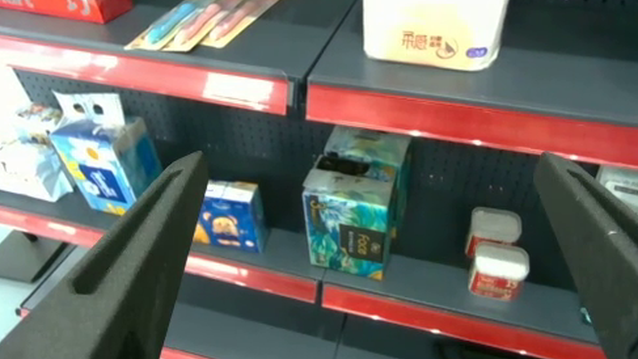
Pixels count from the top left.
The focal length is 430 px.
the point at column 398, row 275 z distance from camera - 741mm
depth at the point at column 22, row 288 - 1264mm
deeper object, the point at column 418, row 140 vs the point at column 548, row 94 - the point at column 418, row 140
direct distance the point at column 22, row 288–the point at column 548, row 94 - 1419mm
depth of the point at column 347, row 79 - 479mm
the point at column 460, row 26 camera depth - 457mm
